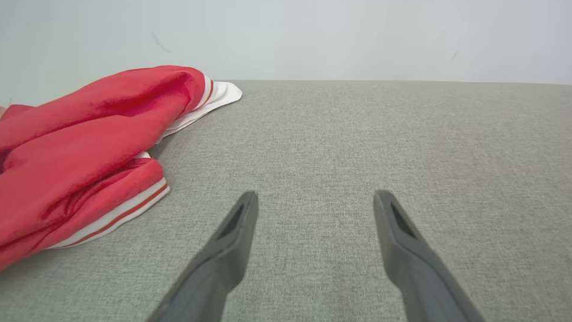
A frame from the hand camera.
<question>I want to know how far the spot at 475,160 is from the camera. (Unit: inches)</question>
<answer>8.8</answer>
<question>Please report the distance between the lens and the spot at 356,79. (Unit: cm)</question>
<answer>56.3</answer>
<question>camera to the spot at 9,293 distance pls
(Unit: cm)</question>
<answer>16.5</answer>
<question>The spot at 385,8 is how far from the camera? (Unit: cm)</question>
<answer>49.8</answer>
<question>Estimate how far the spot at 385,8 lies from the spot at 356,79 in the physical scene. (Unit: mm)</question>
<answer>126</answer>
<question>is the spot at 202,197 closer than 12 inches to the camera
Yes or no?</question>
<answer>yes</answer>
